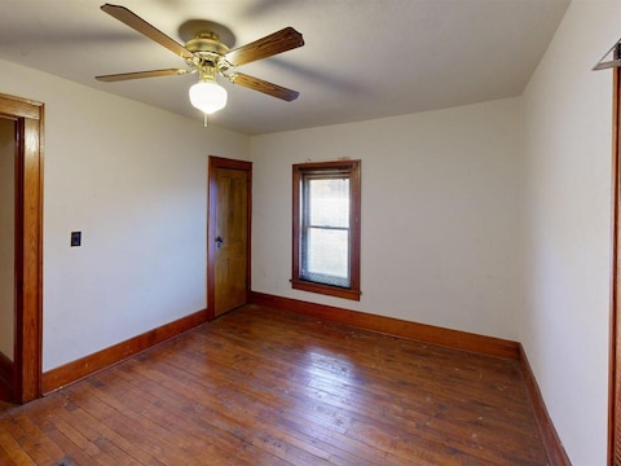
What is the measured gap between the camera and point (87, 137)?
2668 millimetres

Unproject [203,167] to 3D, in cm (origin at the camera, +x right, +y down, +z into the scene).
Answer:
(-132, -80, 395)

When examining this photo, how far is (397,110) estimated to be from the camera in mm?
3558

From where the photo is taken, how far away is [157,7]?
1.62m

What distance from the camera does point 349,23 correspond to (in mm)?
1845

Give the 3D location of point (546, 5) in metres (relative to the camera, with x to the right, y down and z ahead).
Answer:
(1.17, -1.13, 1.75)

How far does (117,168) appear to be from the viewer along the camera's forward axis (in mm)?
2924

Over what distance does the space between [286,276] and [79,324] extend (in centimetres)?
251

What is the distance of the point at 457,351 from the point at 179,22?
3669 millimetres

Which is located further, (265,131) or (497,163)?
(265,131)

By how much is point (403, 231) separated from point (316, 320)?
5.13ft

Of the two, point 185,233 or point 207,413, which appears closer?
point 207,413

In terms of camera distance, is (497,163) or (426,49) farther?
(497,163)

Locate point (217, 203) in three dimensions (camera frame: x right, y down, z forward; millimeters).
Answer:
(-1225, -380, 4217)

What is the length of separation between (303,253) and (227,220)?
113cm

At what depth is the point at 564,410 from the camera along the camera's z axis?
1.85 meters

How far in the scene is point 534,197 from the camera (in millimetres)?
2653

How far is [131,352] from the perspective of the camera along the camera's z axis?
309 cm

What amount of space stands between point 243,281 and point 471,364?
2.96m

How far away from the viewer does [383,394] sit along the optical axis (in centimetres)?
267

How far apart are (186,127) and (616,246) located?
12.2 ft

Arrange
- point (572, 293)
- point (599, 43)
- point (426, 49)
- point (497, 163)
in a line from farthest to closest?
point (497, 163)
point (426, 49)
point (572, 293)
point (599, 43)

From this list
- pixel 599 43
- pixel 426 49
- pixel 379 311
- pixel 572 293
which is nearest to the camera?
pixel 599 43
